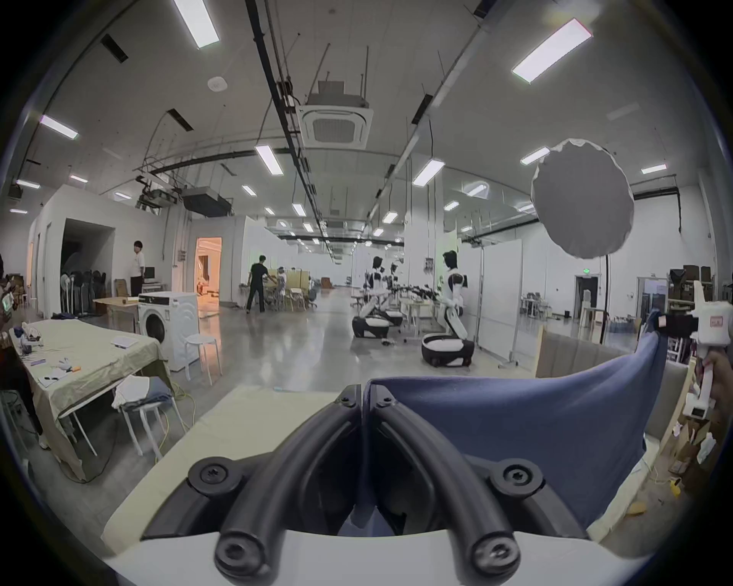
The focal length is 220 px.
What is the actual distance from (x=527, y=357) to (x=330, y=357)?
329.3cm

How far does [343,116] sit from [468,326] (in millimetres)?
4136

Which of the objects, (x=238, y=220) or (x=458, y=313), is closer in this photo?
(x=458, y=313)

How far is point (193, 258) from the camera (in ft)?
19.784

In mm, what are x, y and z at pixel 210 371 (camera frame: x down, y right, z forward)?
(900, -1806, 1976)

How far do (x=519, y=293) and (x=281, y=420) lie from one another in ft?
10.277

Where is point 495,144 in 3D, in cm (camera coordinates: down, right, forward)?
(-424.6, 365.3, 449.3)

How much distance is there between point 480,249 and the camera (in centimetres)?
351.5

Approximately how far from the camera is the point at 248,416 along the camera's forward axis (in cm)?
78.0

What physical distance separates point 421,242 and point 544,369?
573.9cm

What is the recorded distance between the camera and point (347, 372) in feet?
8.273

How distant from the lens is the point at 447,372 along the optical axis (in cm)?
255.5

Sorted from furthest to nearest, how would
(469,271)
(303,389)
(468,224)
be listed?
(468,224), (469,271), (303,389)

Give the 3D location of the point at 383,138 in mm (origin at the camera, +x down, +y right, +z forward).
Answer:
(-4529, 497, 5270)

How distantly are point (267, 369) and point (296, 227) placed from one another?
290.03 inches

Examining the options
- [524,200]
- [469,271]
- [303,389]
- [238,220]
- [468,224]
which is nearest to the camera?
[303,389]

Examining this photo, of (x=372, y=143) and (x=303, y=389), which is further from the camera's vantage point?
(x=372, y=143)

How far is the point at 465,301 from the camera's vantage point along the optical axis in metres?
4.036

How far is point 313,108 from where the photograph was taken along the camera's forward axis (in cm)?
210.4

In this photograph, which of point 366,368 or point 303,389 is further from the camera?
point 366,368

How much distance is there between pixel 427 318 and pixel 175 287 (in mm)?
8079

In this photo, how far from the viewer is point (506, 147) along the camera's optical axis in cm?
445.5

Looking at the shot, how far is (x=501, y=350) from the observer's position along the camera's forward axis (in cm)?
289.5
